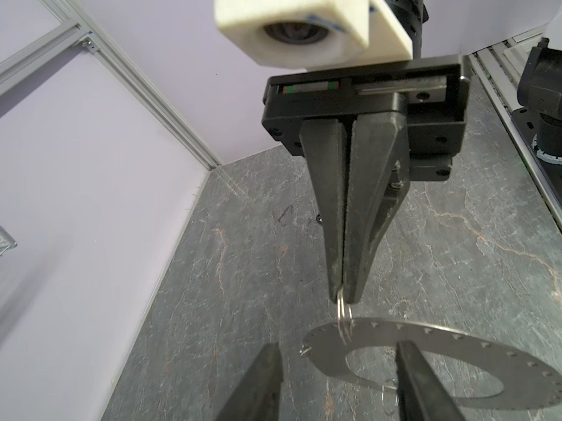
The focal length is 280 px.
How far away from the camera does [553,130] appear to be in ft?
0.979

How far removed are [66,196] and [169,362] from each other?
34.9 cm

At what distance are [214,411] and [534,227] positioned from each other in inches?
19.16

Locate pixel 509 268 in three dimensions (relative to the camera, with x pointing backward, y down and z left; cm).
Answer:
(-29.8, 6.6, -27.6)

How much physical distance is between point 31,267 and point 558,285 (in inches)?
29.93

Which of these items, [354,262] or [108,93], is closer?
[354,262]

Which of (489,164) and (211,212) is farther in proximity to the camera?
(211,212)

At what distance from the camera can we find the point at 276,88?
0.454 feet

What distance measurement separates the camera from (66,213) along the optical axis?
0.603 meters

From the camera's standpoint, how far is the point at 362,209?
0.375 ft

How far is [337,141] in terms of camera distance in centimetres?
12.3

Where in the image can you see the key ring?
(534, 381)

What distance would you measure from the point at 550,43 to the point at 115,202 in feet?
2.568

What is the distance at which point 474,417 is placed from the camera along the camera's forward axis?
0.253 m

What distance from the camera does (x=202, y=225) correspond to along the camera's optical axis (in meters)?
0.724

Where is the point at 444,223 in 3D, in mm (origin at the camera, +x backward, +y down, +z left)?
(-376, 18, -239)

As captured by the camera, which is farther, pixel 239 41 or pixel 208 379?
pixel 208 379

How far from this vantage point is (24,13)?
1.981 ft
